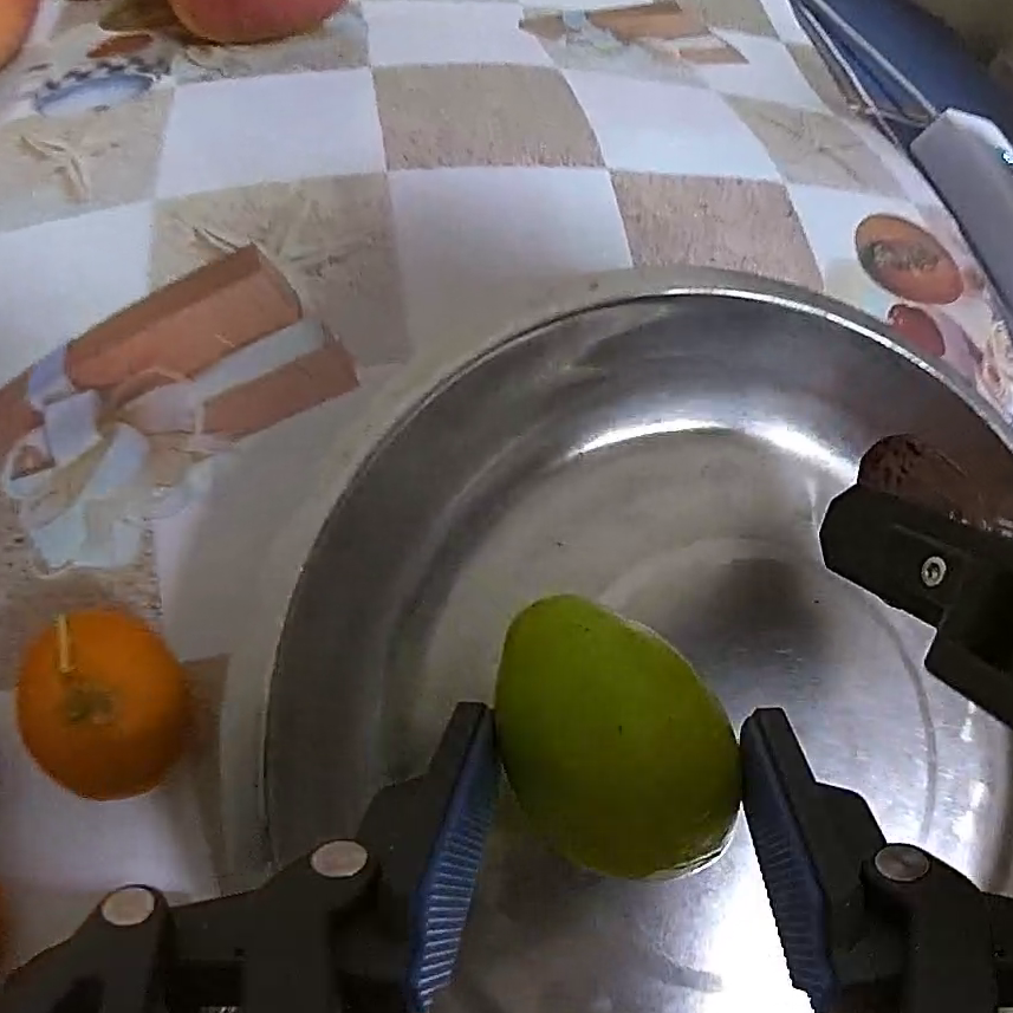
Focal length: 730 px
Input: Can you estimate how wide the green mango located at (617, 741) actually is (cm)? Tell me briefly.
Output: Close to 3.8 cm.
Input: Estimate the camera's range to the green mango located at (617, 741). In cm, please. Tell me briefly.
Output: 10.4 cm.
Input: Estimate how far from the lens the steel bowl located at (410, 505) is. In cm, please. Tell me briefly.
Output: 14.2 cm from the camera.
